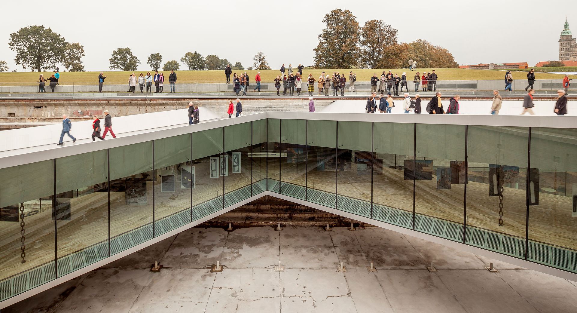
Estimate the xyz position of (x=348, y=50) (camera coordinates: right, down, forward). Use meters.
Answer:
(9.80, -17.48, 57.19)

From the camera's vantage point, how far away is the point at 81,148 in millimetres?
11492

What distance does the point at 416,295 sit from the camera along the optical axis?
15.8m

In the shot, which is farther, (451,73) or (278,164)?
(451,73)

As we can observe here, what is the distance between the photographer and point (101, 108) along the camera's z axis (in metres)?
25.9

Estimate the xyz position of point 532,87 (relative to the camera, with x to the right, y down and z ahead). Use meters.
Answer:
(14.09, -4.01, 20.11)

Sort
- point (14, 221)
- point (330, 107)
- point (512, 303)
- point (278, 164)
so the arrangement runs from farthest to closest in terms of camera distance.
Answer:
point (330, 107) → point (278, 164) → point (512, 303) → point (14, 221)

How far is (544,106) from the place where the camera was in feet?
61.3

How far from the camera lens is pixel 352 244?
20578 millimetres

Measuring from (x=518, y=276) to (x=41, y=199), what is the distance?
67.9 feet

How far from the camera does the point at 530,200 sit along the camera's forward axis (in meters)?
11.5

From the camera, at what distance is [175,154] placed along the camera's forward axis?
1486 centimetres

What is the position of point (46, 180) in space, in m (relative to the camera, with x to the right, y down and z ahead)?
(-7.51, 0.74, 10.78)

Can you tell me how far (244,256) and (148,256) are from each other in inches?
204

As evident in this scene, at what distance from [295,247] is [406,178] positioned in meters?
8.36

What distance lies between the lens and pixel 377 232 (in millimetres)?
22234

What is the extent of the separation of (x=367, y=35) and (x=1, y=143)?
55.1 metres

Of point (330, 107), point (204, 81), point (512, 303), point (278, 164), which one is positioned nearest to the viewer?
point (512, 303)

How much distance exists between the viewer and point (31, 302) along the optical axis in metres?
14.8

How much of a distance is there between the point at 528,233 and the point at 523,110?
4598mm

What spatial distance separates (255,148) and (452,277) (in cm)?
1202

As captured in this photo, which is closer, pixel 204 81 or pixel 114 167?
pixel 114 167
